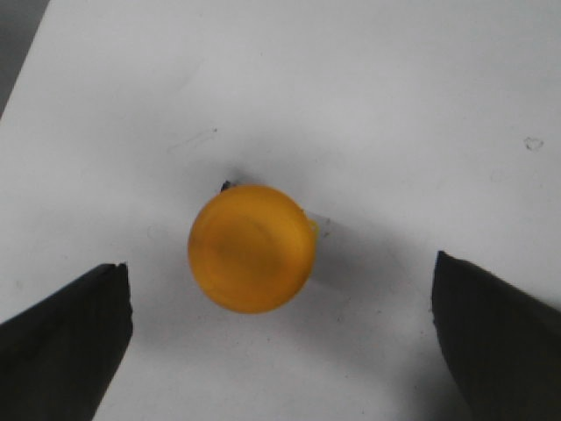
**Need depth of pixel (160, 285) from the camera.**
20.3cm from the camera.

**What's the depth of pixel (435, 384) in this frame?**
Roughly 21.1cm.

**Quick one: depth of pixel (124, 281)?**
9.9cm.

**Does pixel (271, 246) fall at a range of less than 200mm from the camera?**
yep

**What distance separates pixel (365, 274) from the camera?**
Somewhere near 20.8cm.

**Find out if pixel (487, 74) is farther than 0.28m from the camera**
nope

